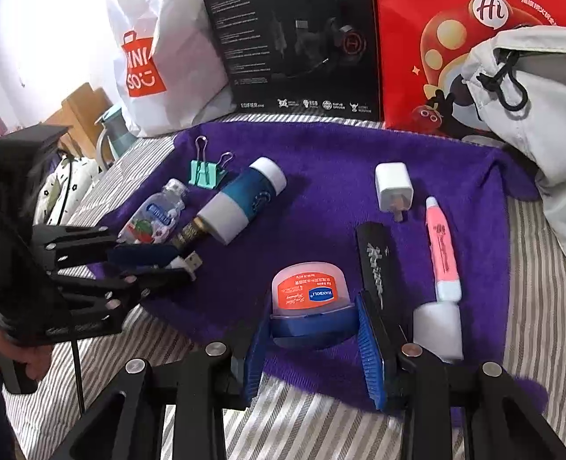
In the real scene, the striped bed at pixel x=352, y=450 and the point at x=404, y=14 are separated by 12.9 inches, point to point.
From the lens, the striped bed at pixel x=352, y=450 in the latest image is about 4.5 inches away.
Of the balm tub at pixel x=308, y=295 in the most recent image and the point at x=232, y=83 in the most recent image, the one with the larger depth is the point at x=232, y=83 in the most recent image.
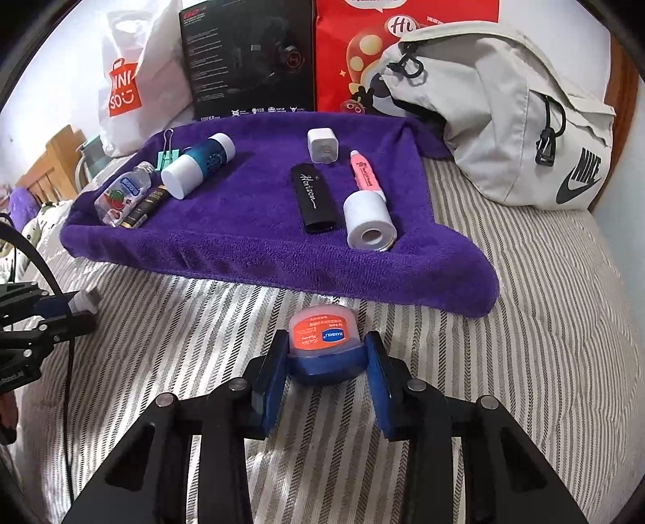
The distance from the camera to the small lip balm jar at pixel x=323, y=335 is 4.3 inches.
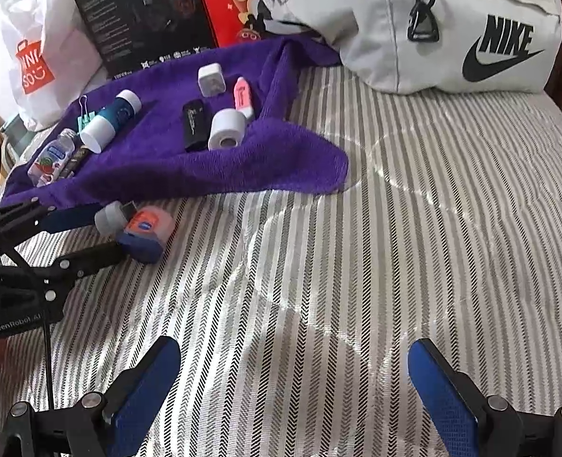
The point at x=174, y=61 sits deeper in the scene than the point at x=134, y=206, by 3.8 inches.
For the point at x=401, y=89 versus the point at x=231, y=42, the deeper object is the point at x=231, y=42.
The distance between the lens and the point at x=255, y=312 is 5.9 inches.
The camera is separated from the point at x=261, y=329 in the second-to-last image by 5.1 inches.
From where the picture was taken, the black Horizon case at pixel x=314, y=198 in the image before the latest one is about 6.8 inches away.
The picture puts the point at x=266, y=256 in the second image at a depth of 4.6 inches.
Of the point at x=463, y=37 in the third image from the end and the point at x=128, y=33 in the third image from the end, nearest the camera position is the point at x=463, y=37 in the third image from the end.
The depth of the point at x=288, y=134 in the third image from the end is 10.4 inches.
